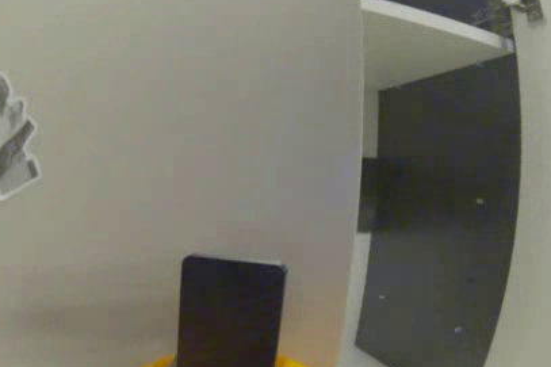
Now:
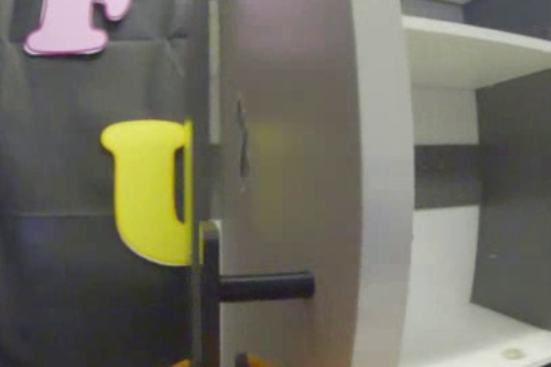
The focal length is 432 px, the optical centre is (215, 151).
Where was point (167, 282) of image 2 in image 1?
hidden
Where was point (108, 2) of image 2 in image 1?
out of view
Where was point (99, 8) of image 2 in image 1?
out of view
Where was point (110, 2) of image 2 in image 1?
out of view
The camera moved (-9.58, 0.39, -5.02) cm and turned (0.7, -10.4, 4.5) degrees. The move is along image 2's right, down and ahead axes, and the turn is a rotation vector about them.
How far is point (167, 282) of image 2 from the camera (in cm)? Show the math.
Same point in image 1: hidden, so can't triangulate
Depth ≈ 55.1 cm
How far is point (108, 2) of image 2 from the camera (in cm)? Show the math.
Same point in image 1: out of view, so can't triangulate
Depth ≈ 61.9 cm
